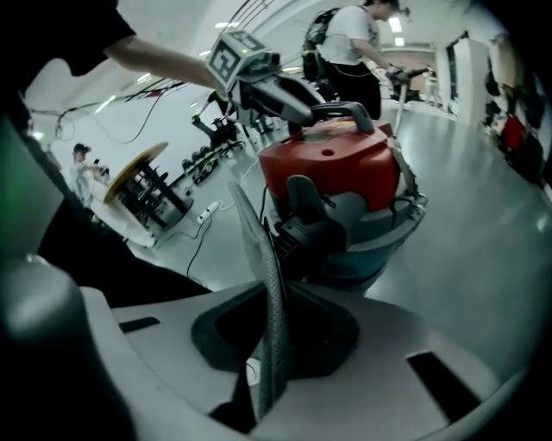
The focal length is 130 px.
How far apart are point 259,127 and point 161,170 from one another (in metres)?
2.99

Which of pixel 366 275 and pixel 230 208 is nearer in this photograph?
pixel 366 275

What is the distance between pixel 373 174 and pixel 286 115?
146mm

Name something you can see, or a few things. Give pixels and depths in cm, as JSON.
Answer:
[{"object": "black fitting", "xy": [304, 230], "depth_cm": 12.5}, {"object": "vacuum cleaner", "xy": [332, 164], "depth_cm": 11.7}]

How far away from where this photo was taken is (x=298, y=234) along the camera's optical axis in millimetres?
124

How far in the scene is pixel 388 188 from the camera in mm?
128

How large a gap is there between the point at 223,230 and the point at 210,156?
11.930 ft

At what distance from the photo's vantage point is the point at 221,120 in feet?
7.24

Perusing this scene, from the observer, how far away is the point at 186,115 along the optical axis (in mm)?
2721

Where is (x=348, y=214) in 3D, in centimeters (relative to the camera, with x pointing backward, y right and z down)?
(-12.9, 7.7, -0.3)

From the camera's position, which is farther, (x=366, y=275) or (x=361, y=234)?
(x=366, y=275)

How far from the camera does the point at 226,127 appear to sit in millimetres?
2271

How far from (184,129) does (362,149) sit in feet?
15.02

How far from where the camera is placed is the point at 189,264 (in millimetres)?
747

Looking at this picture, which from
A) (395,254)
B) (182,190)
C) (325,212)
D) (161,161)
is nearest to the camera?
(325,212)

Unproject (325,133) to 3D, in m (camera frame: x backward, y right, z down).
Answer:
(-0.168, 0.072, -0.123)

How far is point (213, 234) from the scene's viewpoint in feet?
2.83

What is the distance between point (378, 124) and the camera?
0.15m
